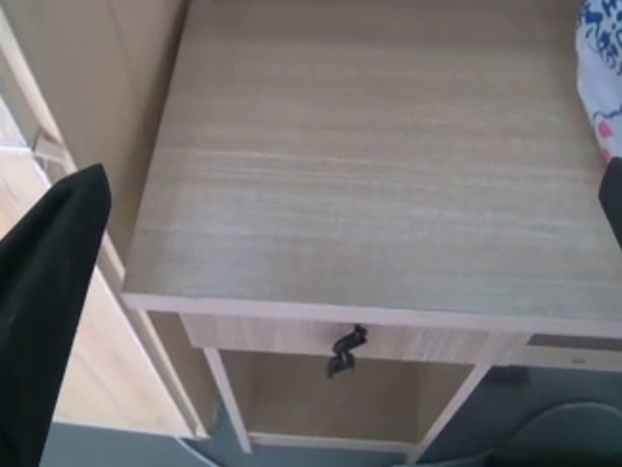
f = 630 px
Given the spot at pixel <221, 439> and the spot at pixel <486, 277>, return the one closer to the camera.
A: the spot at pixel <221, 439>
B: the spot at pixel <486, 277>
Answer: B
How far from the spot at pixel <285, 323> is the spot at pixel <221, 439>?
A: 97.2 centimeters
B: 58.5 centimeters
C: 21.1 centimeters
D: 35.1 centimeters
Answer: B
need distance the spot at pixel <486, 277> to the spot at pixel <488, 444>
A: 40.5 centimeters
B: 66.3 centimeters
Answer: B
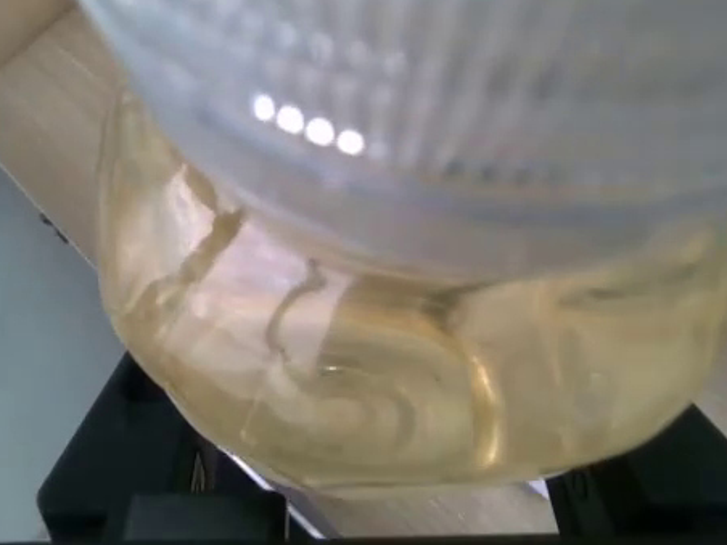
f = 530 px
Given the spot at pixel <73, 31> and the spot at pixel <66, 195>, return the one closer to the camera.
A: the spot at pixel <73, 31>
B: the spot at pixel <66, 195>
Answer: B
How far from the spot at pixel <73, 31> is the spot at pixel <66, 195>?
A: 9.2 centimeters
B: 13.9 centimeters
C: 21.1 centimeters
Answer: C
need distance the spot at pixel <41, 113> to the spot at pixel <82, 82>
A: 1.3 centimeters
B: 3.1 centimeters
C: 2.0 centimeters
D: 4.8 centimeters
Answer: D
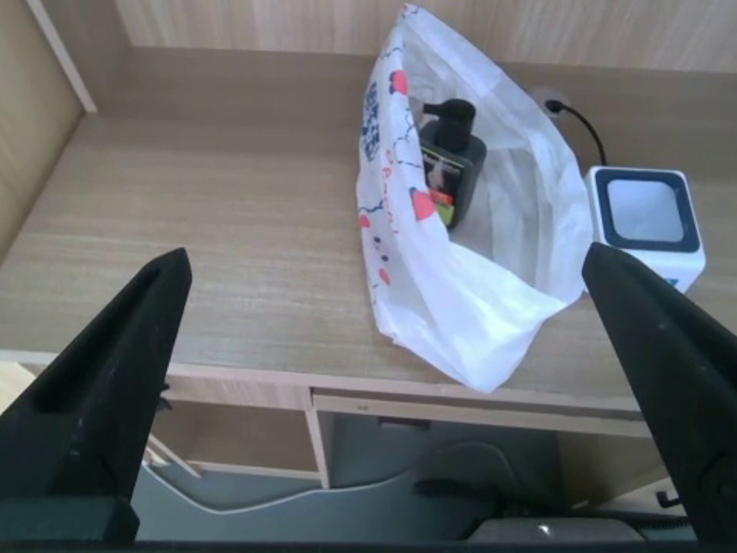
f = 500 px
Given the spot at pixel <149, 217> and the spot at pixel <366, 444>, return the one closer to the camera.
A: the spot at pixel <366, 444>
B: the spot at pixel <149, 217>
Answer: B
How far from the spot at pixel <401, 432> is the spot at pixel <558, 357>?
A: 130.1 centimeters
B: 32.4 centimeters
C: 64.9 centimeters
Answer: C
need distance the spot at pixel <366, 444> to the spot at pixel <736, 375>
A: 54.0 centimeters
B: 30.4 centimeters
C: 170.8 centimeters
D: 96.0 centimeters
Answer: D
